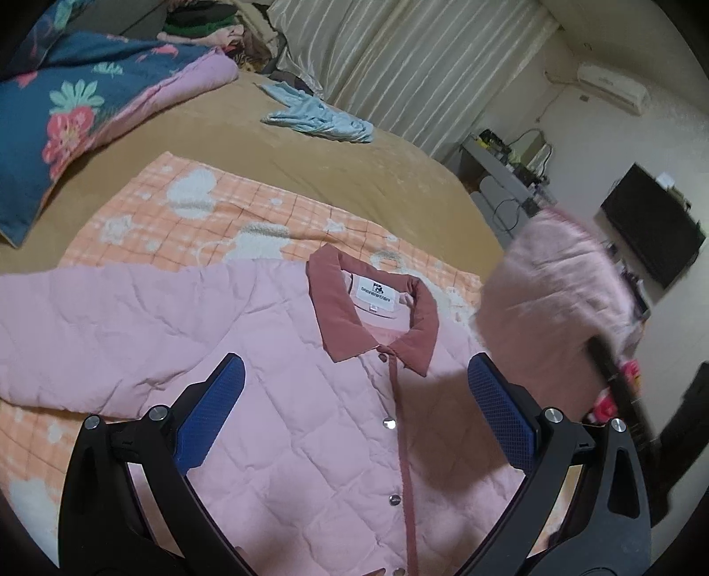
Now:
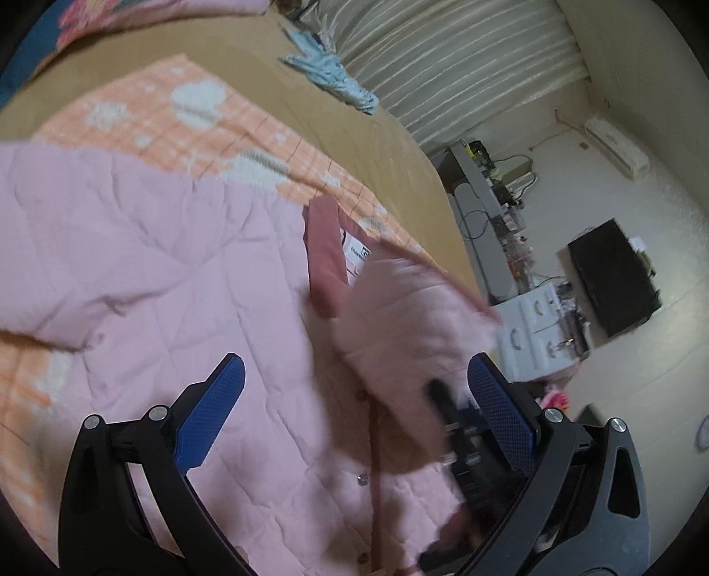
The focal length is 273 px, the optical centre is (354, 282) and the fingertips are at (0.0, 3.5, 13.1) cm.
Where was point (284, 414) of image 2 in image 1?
[308, 450]
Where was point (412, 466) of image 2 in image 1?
[450, 482]
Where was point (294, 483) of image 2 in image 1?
[321, 507]
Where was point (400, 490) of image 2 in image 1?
[439, 506]
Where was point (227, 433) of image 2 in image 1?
[256, 470]
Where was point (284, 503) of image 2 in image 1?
[311, 524]
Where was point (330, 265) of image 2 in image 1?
[338, 311]
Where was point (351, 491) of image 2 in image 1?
[382, 511]
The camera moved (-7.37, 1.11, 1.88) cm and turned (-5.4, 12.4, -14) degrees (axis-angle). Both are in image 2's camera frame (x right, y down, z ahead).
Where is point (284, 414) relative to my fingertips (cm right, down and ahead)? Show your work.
Same point in image 1: (308, 450)
Lens distortion: too large to triangulate
Depth by eye ≈ 20.8 cm
Right of the camera ≈ -6.0 cm
Down from the camera ≈ 11.3 cm
Offset = (right, down, depth) - fingertips = (-6.0, 11.3, 20.8) - (0.0, 3.5, 13.1) = (-6.0, 7.8, 7.7) cm
Between the fingers? no
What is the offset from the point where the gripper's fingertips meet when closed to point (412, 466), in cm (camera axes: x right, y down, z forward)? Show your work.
Same point in image 1: (450, 482)
Lens distortion: significant, but it mostly cancels in the depth
With the camera's turn undone = (450, 482) rotated by (5.4, -12.4, 14) degrees = (341, 448)
Shift in x = 341 - 412 = -71 px
Pixels from centre = 341 - 354 = -13 px
Depth = (focal length · move right - pixels from centre · move ahead) / shift = (273 · (-7.37) - (-13) · 1.88) / (-71) = (-2012.01 - (-24.44)) / (-71) = -1987.57 / (-71) = 28.0 cm
Right of the camera ≈ 7.3 cm
Down from the camera ≈ 23.2 cm
Offset = (right, down, depth) - fingertips = (7.3, 23.2, 28.0) - (0.0, 3.5, 13.1) = (7.3, 19.7, 14.9) cm
Between the fingers? no
